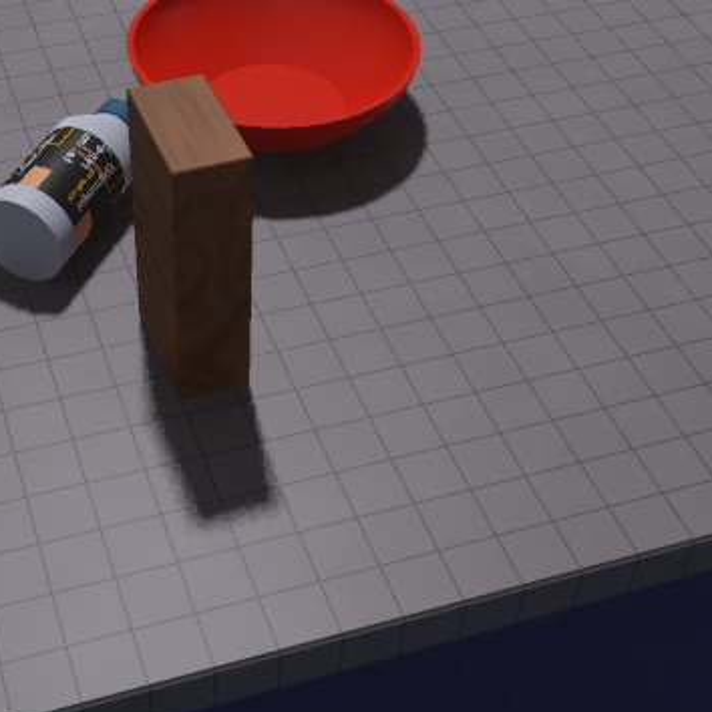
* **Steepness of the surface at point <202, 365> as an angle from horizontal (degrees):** 90
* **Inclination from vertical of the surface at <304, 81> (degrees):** 89
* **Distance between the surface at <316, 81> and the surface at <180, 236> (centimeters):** 30.5
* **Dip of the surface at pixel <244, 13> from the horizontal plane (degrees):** 49
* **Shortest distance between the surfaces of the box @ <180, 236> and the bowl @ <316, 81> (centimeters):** 9.1
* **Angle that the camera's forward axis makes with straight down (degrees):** 45
